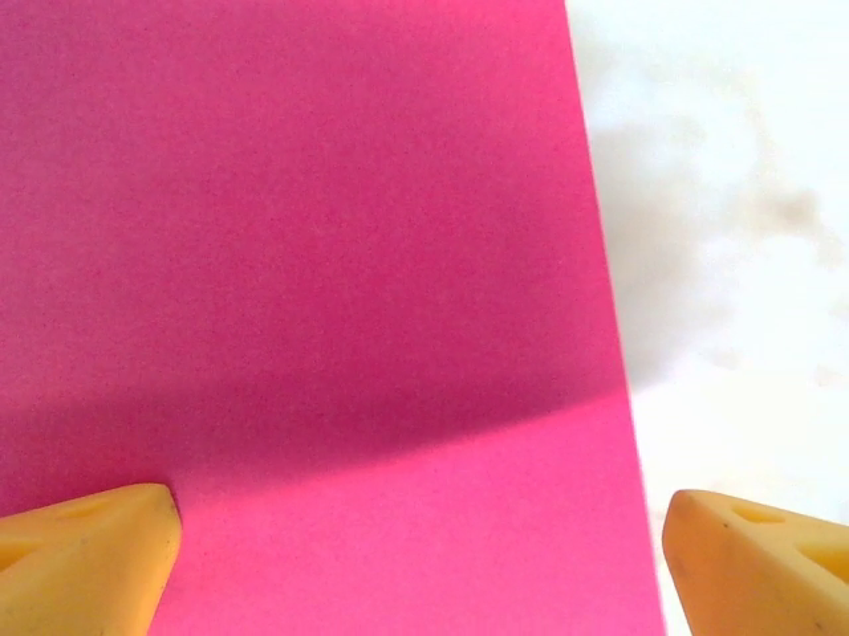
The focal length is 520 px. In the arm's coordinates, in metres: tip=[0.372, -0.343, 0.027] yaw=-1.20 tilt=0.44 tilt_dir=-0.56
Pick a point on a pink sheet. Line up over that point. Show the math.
Pink sheet: at (305, 285)
Spot straight below the gripper: (402, 486)
Offset right in the picture ≈ -0.016 m
Offset up in the picture ≈ 0.041 m
Picture right, in the arm's axes = (cos(yaw), sin(yaw)) = (cos(-1.20), sin(-1.20)) = (0.362, -0.932)
Picture up, in the arm's axes = (-sin(yaw), cos(yaw)) = (0.932, 0.362)
Move = offset right · picture right + offset up · picture up = -0.016 · (0.362, -0.932) + 0.041 · (0.932, 0.362) = (0.032, 0.030) m
Target = tip + move = (0.372, -0.343) + (0.032, 0.030) = (0.404, -0.313) m
Distance to move = √(0.032² + 0.030²) = 0.044 m
Already lined up (within 0.02 m)? 0.044 ≥ 0.02, so no
